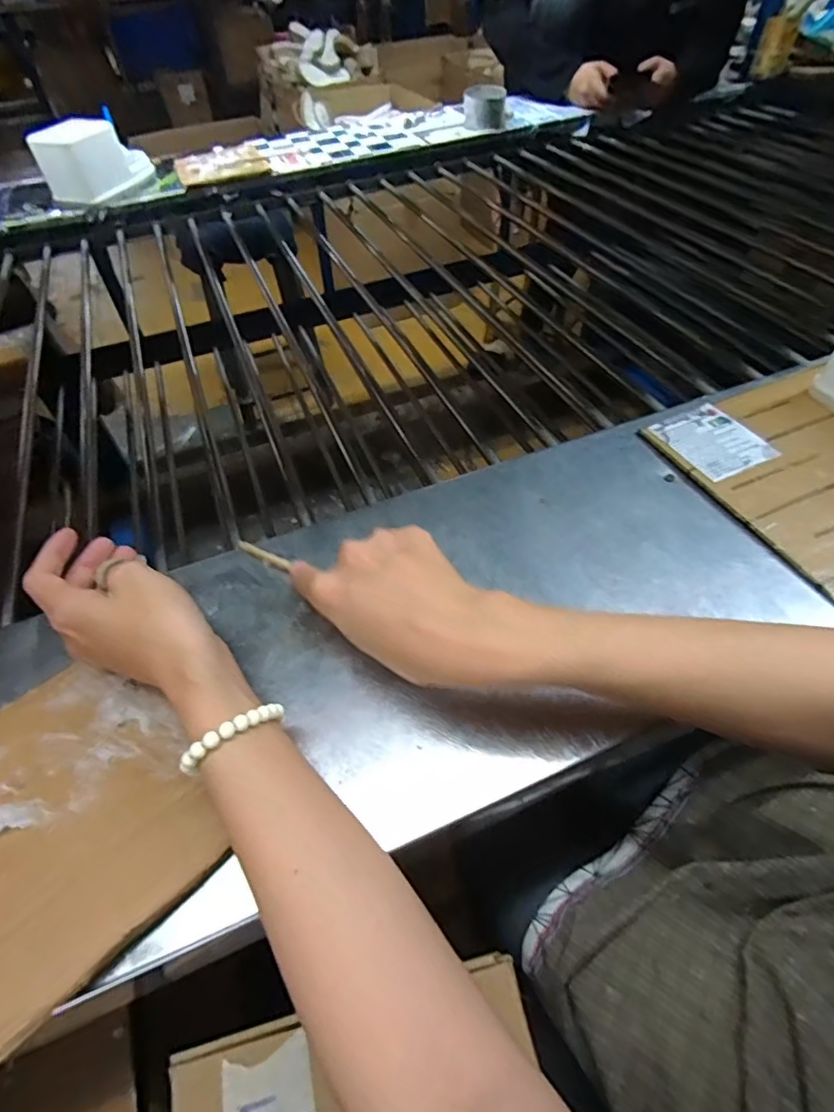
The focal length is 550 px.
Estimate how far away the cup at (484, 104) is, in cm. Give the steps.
Edges: (484, 84), (484, 131)
Actual span: about 10.1 cm
Span in the image = 131 - 84 = 47 px
Depth = focal length * actual span / span in the image = 550 * 10.1 / 47 = 118.2 cm
